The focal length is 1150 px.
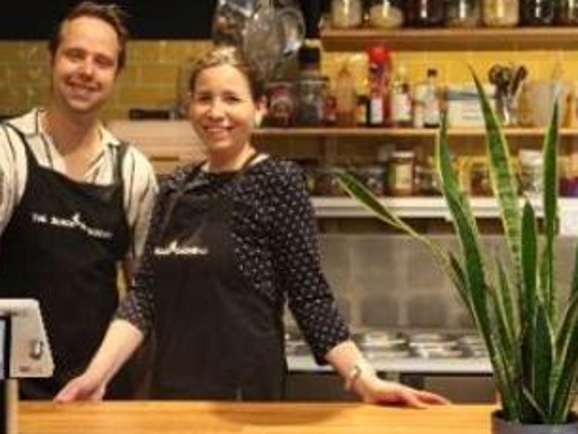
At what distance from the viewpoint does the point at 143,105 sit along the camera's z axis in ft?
15.1

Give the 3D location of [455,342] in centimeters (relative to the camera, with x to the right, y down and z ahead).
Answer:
(62, 46, 424)

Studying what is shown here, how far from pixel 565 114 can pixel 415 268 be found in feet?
2.77

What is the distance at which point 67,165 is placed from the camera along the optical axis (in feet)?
9.58

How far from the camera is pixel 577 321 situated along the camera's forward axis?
5.19 feet

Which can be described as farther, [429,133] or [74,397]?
[429,133]

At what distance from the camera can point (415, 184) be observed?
4.50 m

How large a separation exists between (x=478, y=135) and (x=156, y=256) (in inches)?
81.0

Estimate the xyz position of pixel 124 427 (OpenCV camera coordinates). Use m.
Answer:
(-0.29, 0.37, 2.05)

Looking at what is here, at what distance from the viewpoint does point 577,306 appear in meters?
1.58

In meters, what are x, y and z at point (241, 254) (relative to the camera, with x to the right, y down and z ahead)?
(-0.12, 0.09, 2.81)

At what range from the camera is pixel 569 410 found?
161 cm

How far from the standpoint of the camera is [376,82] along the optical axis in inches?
173

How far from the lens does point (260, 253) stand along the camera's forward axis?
2.81 meters

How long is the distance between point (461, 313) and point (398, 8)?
1.25 meters

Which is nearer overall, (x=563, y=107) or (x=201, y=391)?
(x=201, y=391)

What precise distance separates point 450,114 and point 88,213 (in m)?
1.92

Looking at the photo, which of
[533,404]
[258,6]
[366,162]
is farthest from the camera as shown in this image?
[366,162]

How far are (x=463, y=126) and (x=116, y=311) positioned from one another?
6.40ft

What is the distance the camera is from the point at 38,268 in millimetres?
2907

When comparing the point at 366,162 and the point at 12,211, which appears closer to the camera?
the point at 12,211

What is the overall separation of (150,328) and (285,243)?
0.40m

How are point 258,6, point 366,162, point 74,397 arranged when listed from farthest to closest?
1. point 366,162
2. point 258,6
3. point 74,397
